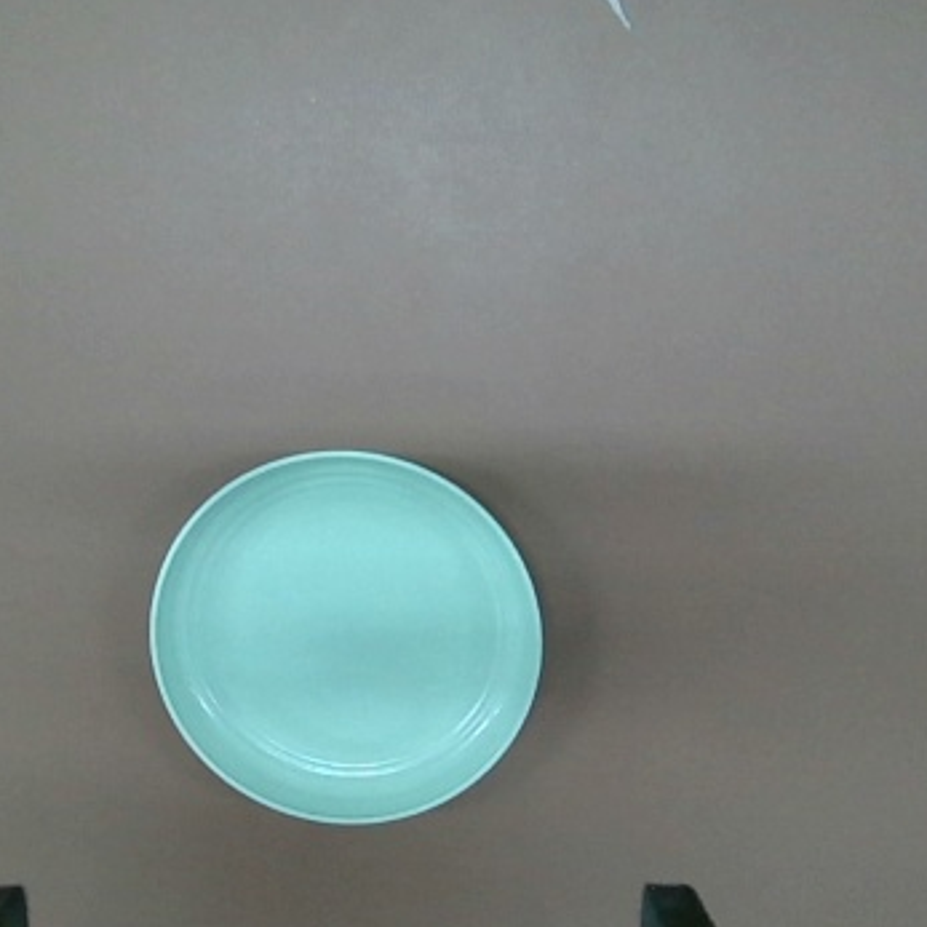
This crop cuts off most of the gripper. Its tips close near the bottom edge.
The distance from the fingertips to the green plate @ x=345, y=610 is 0.376 metres.
